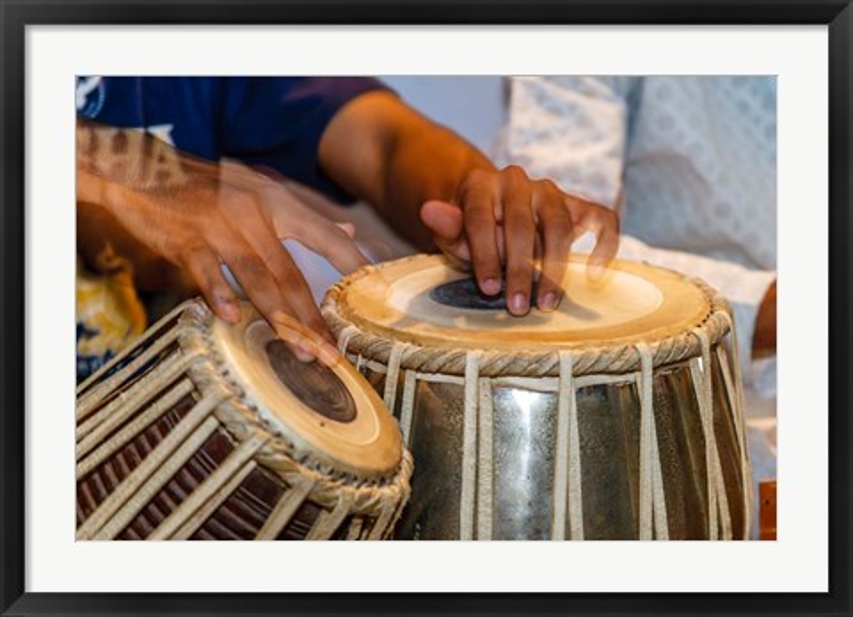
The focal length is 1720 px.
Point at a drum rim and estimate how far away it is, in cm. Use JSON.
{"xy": [525, 358], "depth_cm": 100.8}
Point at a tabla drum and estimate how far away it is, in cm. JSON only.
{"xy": [555, 402], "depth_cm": 101.8}
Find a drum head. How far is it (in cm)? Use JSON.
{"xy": [487, 320], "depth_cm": 104.8}
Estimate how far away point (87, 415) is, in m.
1.03
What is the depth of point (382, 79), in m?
1.04
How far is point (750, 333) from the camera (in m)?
1.08
